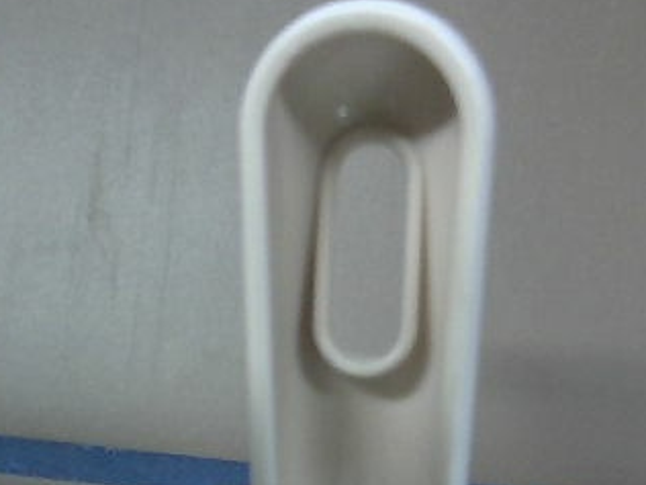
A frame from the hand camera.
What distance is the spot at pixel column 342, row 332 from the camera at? ~24.7 cm
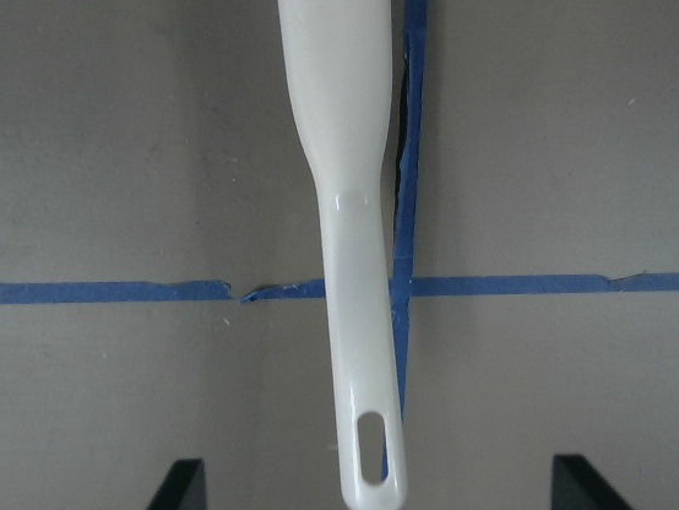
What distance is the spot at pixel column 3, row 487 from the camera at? ~28.7 cm
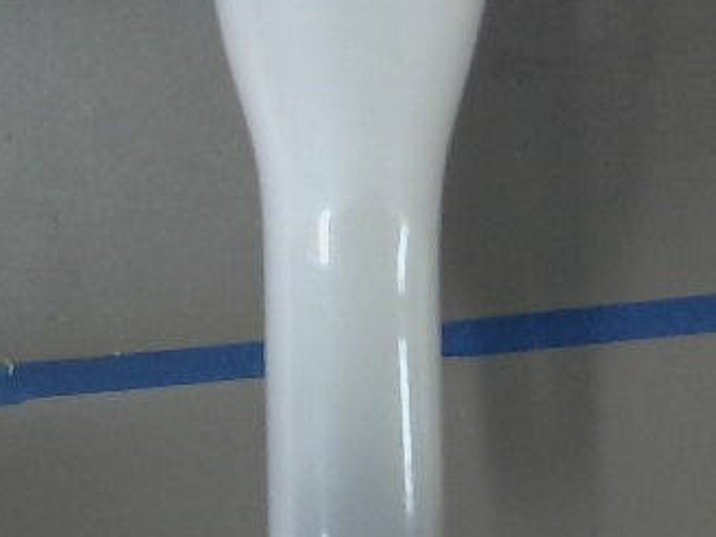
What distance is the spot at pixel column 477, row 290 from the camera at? ~24.0 cm
